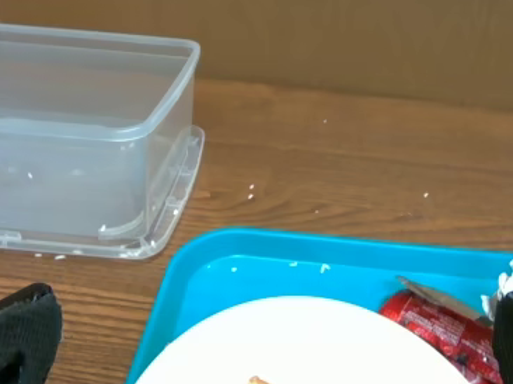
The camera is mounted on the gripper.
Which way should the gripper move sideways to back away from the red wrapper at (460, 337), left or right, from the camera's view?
left
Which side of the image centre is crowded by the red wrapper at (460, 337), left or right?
right
